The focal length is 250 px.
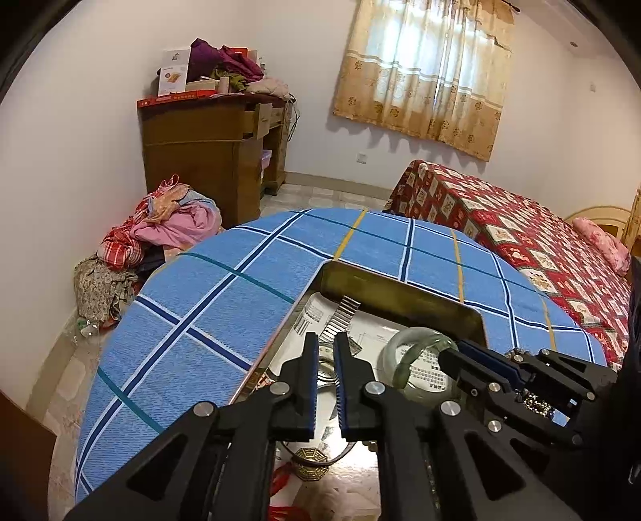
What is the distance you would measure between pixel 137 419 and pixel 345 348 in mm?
141

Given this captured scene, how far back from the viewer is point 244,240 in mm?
268

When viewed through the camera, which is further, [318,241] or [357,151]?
[357,151]

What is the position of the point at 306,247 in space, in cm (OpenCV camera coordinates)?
(-1.9, -3.4, 28.0)

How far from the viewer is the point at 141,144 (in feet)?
2.749

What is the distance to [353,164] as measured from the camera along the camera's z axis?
2020 millimetres

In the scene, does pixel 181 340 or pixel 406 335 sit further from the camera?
pixel 406 335

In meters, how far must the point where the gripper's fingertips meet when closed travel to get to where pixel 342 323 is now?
0.073

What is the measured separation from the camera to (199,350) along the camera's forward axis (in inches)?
6.14

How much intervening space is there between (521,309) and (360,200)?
1967 millimetres

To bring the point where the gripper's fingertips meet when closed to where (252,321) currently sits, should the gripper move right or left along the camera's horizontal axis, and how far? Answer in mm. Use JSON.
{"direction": "left", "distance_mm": 56}

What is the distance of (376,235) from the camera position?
1.079 feet

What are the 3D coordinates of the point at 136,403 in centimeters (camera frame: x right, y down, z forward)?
(-12.2, 8.3, 11.0)

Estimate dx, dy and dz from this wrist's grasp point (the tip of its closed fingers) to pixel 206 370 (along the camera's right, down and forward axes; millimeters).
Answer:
(-79, 29, 15)

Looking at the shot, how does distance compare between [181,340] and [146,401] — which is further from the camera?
[181,340]

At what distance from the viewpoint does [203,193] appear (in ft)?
3.409

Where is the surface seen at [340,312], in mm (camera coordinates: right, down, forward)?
(14, 30, 207)

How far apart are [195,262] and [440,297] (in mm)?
233

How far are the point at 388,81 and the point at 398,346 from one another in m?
2.101

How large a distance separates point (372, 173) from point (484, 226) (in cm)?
169.8

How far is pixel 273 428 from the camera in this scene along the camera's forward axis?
63 mm

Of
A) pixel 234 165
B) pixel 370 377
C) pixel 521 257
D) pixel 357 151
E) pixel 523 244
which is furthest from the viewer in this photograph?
pixel 357 151

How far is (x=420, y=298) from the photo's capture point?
0.644 ft

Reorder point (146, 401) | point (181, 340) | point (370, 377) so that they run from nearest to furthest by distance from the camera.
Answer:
point (370, 377), point (146, 401), point (181, 340)

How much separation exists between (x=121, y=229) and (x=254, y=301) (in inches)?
41.46

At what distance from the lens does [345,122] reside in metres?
1.773

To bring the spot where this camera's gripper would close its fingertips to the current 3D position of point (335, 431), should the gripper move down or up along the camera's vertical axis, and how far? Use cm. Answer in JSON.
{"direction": "down", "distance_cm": 6.4}
